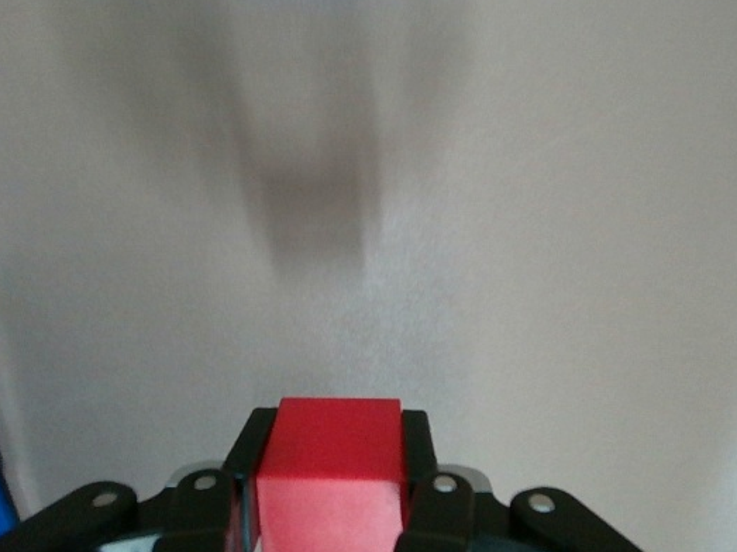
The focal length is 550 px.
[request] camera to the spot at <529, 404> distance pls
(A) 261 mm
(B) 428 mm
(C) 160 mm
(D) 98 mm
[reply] (A) 261 mm
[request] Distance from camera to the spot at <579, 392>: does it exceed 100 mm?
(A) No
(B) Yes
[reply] (B) Yes
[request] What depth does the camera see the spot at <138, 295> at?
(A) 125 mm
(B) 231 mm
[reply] (B) 231 mm
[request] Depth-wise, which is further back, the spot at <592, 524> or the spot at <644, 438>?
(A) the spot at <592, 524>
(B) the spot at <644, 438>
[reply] (B) the spot at <644, 438>
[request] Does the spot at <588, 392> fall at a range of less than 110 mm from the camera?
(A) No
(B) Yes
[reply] (A) No
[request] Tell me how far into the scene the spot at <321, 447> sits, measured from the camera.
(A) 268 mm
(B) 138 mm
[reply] (B) 138 mm
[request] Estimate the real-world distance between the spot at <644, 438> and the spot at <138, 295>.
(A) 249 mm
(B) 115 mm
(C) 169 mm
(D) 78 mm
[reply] (A) 249 mm
